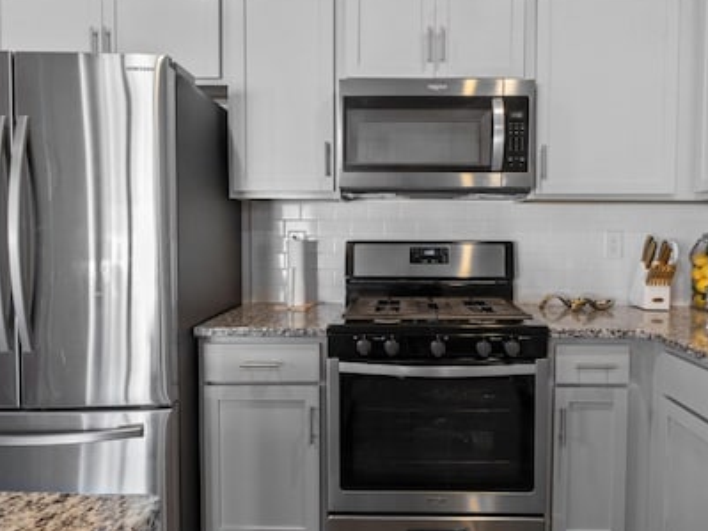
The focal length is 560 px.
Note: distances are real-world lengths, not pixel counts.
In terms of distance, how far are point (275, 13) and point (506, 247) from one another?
56.7 inches

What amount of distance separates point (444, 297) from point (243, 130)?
3.81 feet

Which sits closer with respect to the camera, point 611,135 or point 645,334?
point 645,334

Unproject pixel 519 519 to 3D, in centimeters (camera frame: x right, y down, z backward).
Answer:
(60, 91, -201)

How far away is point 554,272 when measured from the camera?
2.64 meters

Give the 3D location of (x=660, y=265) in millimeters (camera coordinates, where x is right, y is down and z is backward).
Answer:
(1350, -1, -2384)

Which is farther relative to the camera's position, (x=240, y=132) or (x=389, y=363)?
(x=240, y=132)

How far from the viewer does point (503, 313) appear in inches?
85.6

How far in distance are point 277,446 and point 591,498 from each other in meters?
1.19

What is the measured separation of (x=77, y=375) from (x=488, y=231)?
1.78 meters

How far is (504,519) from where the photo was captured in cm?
202

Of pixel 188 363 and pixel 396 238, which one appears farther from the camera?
pixel 396 238

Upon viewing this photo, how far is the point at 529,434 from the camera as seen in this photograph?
78.8 inches

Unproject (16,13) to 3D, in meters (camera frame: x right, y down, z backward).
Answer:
(-1.42, -1.07, -2.47)

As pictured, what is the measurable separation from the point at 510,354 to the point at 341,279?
99cm

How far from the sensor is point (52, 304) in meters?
1.96

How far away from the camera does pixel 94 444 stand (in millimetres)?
1979

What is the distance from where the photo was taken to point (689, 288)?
2.57 metres

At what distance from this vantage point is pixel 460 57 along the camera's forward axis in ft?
7.56

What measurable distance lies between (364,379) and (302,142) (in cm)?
104

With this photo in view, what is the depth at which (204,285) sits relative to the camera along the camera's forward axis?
88.4 inches
